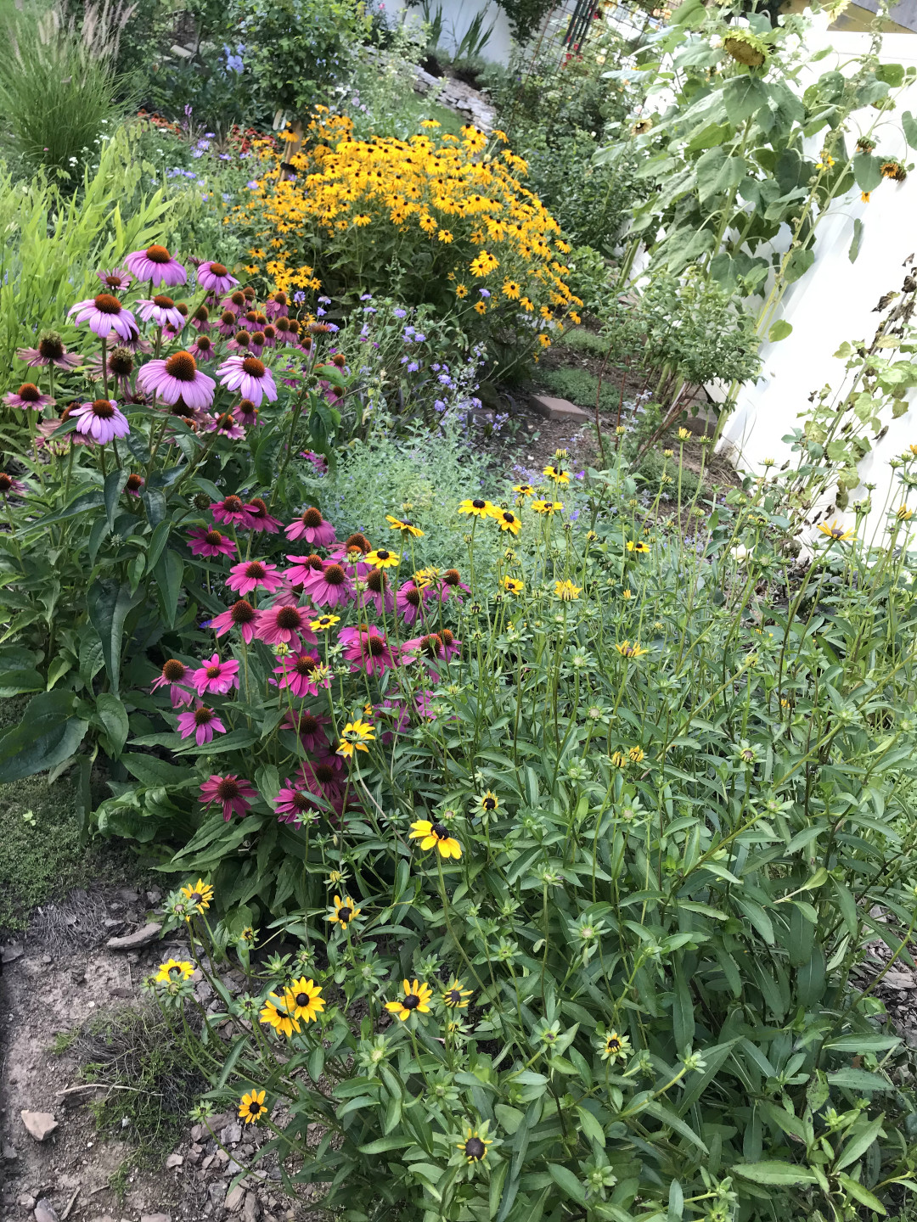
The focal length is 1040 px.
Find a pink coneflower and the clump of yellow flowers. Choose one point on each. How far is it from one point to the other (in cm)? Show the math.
Pink coneflower: pixel (177, 382), depth ≈ 131.6 cm
Clump of yellow flowers: pixel (413, 227), depth ≈ 267.1 cm
Offset across the image ≈ 73.3 cm
Depth offset = 267.1 − 131.6 = 135.5 cm
Straight-line distance = √(offset across the image² + depth offset²) = √(73.3² + 135.5²) = 154.1 cm
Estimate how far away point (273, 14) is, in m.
3.349
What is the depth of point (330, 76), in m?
3.600
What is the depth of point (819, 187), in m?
2.710
